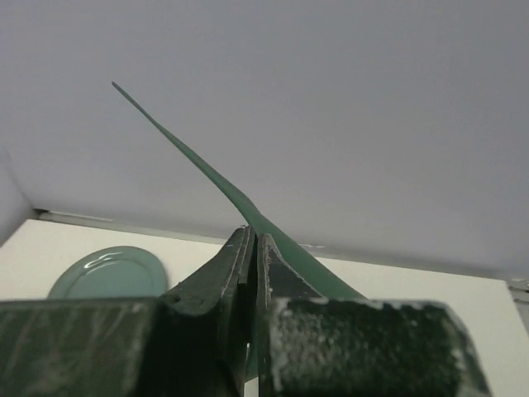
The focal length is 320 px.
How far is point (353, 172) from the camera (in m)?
0.576
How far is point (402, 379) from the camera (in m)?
0.029
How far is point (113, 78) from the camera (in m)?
0.527
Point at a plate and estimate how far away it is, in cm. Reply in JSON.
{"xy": [111, 273], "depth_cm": 66.6}
